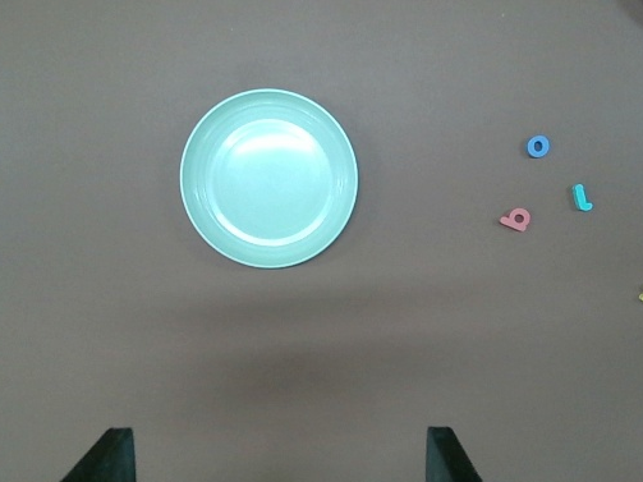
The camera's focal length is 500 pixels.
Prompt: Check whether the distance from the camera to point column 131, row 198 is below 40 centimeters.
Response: no

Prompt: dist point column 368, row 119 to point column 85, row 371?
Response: 45.8 centimeters

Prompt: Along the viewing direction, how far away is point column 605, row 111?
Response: 57.5 centimeters

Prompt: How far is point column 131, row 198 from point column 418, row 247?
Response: 34.3 centimeters

